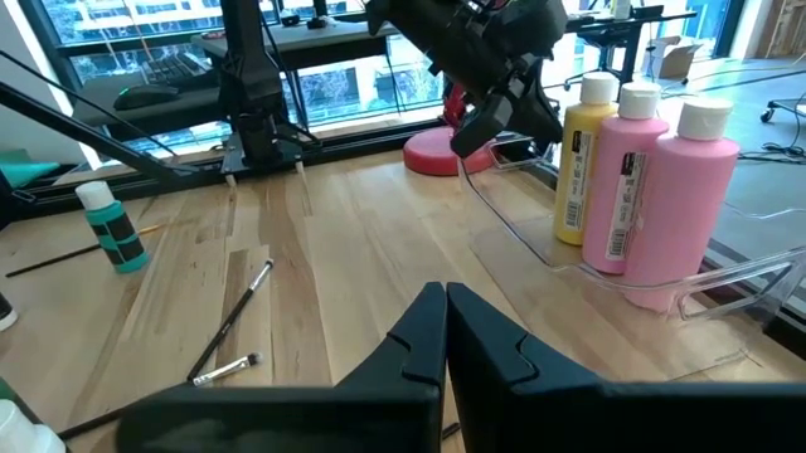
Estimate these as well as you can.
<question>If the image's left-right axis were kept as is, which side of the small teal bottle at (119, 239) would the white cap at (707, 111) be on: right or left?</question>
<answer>right</answer>
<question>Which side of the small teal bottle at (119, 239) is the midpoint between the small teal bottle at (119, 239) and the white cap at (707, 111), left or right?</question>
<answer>right</answer>
